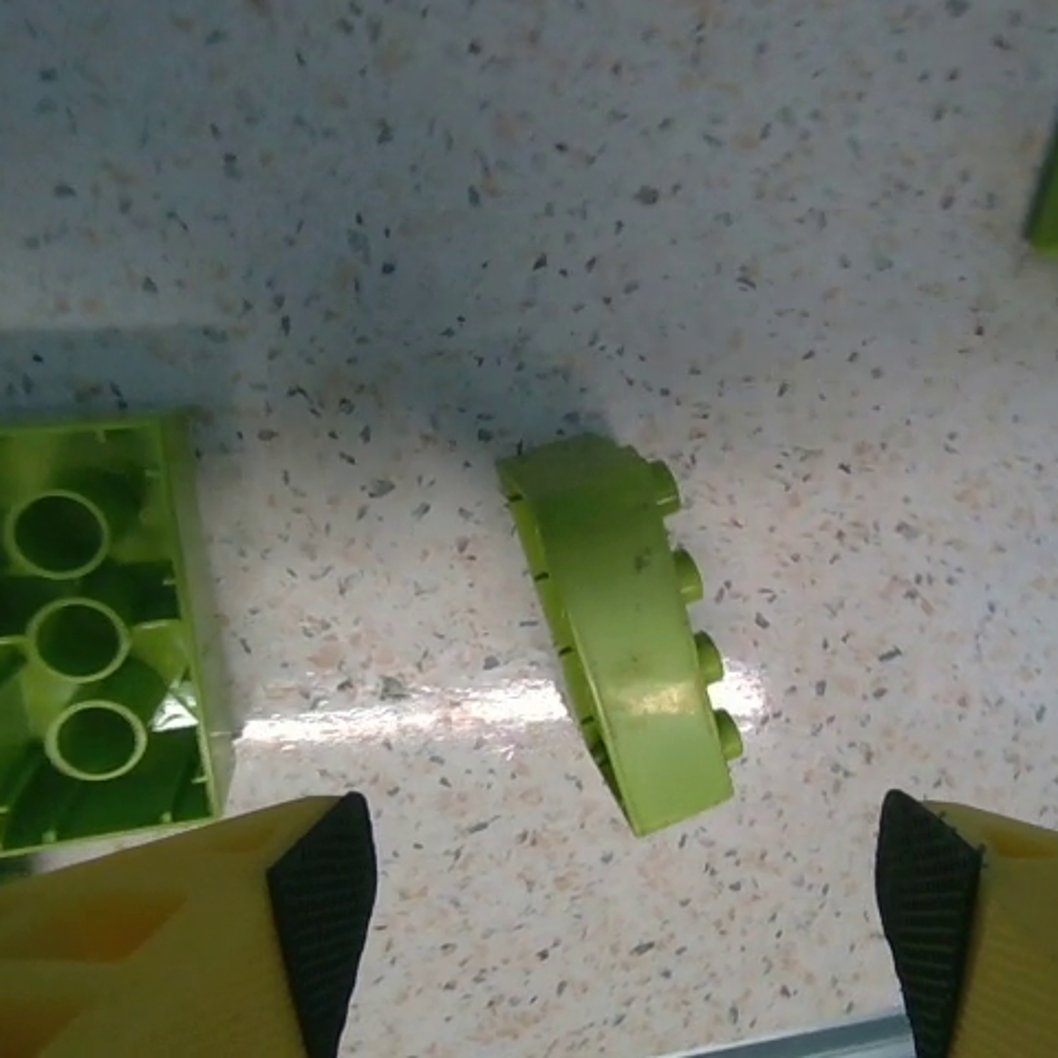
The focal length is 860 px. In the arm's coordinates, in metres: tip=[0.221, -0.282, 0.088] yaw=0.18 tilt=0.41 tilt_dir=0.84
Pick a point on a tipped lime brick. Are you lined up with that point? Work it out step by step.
Tipped lime brick: at (627, 638)
Spot straight below the gripper: (499, 622)
Error right in the image ≈ 0.015 m
Error up in the image ≈ 0.006 m
Image right, in the arm's axes = (cos(yaw), sin(yaw)) = (cos(0.18), sin(0.18)) = (0.984, 0.179)
Image up, in the arm's axes = (-sin(yaw), cos(yaw)) = (-0.179, 0.984)
Move = error right × image right + error up × image up = 0.015 × (0.984, 0.179) + 0.006 × (-0.179, 0.984) = (0.014, 0.009) m
Goal = tip + move = (0.221, -0.282) + (0.014, 0.009) = (0.235, -0.273) m
Distance to move = √(0.014² + 0.009²) = 0.017 m
Lined up (within 0.02 m)? 0.017 < 0.02, so yes
